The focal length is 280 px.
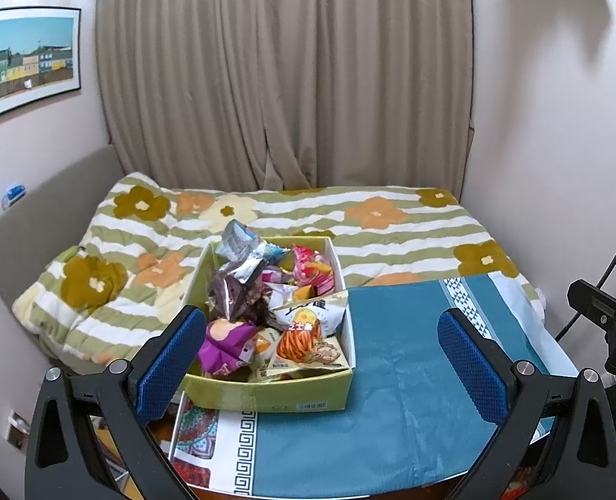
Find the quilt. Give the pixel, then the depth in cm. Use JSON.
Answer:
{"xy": [368, 221], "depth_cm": 120.2}

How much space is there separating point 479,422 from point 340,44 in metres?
1.452

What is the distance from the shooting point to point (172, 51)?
1039 mm

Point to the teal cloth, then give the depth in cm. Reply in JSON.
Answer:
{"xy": [394, 381], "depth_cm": 39.4}

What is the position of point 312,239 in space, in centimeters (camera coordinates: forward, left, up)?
(55.7, -0.9, 2.2)

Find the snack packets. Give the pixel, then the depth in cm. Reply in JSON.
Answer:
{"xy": [275, 314], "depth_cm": 41.3}

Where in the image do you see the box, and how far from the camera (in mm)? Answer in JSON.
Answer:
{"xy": [274, 393], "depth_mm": 315}

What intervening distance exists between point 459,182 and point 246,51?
1.363m

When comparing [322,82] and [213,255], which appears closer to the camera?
[213,255]

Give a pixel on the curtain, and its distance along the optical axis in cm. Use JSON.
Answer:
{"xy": [278, 82], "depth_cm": 114.8}

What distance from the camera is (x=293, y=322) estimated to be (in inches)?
14.27

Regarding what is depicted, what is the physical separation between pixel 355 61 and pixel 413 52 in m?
0.309

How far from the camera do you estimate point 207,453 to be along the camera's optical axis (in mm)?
295

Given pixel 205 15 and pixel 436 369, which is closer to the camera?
pixel 436 369

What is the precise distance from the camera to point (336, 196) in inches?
53.97

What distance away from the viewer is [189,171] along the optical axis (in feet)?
4.744

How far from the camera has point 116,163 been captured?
126.7 cm

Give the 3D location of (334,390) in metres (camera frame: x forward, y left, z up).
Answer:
(0.323, -0.032, -0.182)

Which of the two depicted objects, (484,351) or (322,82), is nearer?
(484,351)

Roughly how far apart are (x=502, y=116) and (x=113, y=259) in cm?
179.2

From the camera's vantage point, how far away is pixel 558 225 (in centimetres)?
69.5

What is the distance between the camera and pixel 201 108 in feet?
4.096
